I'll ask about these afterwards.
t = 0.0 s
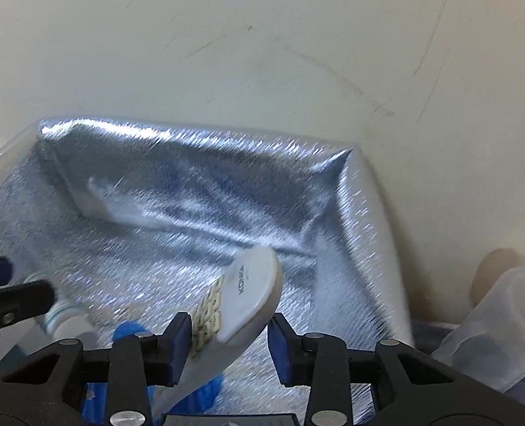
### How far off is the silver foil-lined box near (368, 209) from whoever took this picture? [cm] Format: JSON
{"estimate_cm": 20.7}

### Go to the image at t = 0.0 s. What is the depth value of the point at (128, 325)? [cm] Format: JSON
{"estimate_cm": 23.1}

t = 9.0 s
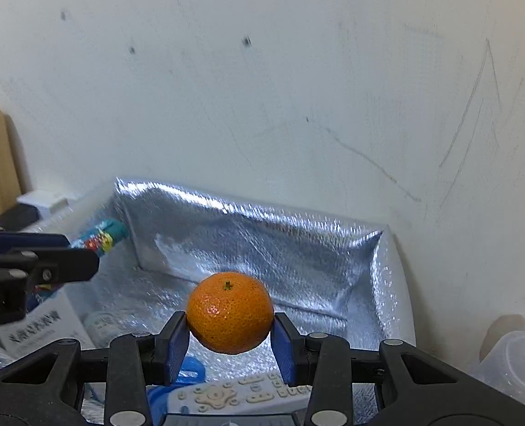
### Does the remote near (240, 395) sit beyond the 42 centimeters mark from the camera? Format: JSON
{"estimate": false}

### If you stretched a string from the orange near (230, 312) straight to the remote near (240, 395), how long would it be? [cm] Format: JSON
{"estimate_cm": 15.5}

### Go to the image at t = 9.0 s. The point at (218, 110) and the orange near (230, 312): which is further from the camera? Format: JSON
{"estimate": "point at (218, 110)"}

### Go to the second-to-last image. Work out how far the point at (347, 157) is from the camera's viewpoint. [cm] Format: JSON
{"estimate_cm": 24.8}

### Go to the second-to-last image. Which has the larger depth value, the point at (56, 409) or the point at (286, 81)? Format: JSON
{"estimate": "point at (286, 81)"}

